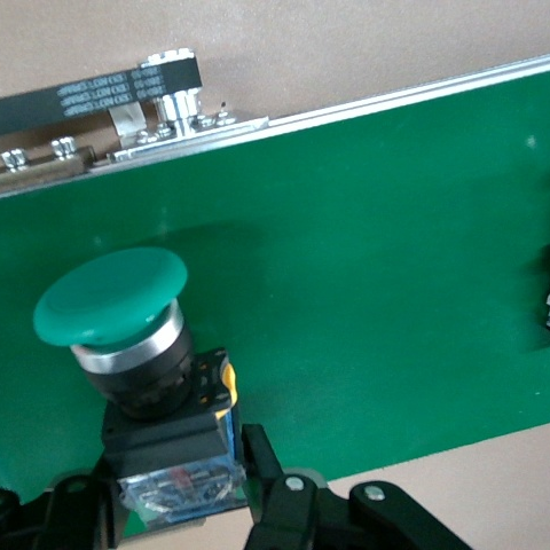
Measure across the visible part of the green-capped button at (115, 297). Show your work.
Actual size ≈ 3.8 cm
Opposite edges: (34, 324), (185, 274)
Apparent size = √((185 − 34)² + (324 − 274)²) = 159 px
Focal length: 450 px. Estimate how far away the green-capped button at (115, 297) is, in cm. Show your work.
Depth = focal length × actual size ÷ apparent size = 450 × 3.8 ÷ 159 = 10.8 cm
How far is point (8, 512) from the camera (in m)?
0.10
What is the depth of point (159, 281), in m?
0.11
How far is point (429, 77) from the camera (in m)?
0.20
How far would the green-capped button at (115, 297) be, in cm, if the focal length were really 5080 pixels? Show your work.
Depth = focal length × actual size ÷ apparent size = 5080 × 3.8 ÷ 159 = 121.4 cm
